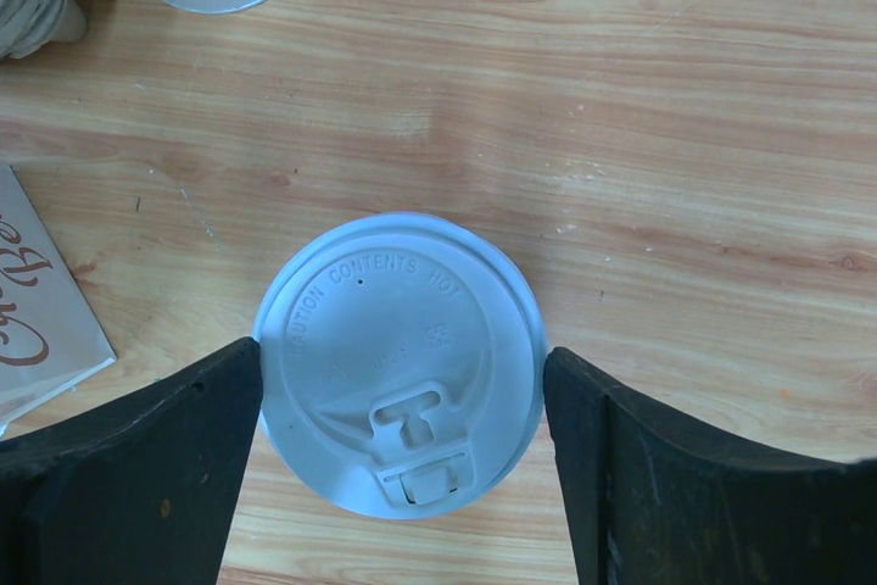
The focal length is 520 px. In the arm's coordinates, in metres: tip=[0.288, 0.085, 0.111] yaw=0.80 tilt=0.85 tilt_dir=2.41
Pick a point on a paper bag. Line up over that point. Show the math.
Paper bag: at (10, 341)
Going straight down, the gripper lands at: (402, 352)
Gap right in the image ≈ -0.156 m
Gap up in the image ≈ -0.003 m
Image right, in the arm's axes = (cos(yaw), sin(yaw)) = (cos(0.80), sin(0.80)) = (0.697, 0.717)
Image up, in the arm's axes = (-sin(yaw), cos(yaw)) = (-0.717, 0.697)
Move = gap right × image right + gap up × image up = -0.156 × (0.697, 0.717) + (-0.003) × (-0.717, 0.697) = (-0.107, -0.114) m
New position = tip + move = (0.288, 0.085) + (-0.107, -0.114) = (0.181, -0.029) m
Distance to move = √((-0.107)² + (-0.114)²) = 0.156 m
Lined up already (within 0.02 m)? 0.156 ≥ 0.02, so no
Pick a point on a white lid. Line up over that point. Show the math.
White lid: at (397, 328)
Going straight down, the gripper lands at: (402, 352)
Gap right in the image ≈ 0.000 m
Gap up in the image ≈ 0.008 m
Image right, in the arm's axes = (cos(yaw), sin(yaw)) = (cos(0.80), sin(0.80)) = (0.697, 0.717)
Image up, in the arm's axes = (-sin(yaw), cos(yaw)) = (-0.717, 0.697)
Move = gap right × image right + gap up × image up = 0.000 × (0.697, 0.717) + 0.008 × (-0.717, 0.697) = (-0.006, 0.006) m
New position = tip + move = (0.288, 0.085) + (-0.006, 0.006) = (0.282, 0.091) m
Distance to move = √((-0.006)² + 0.006²) = 0.008 m
Lined up already (within 0.02 m)? 0.008 < 0.02, so yes
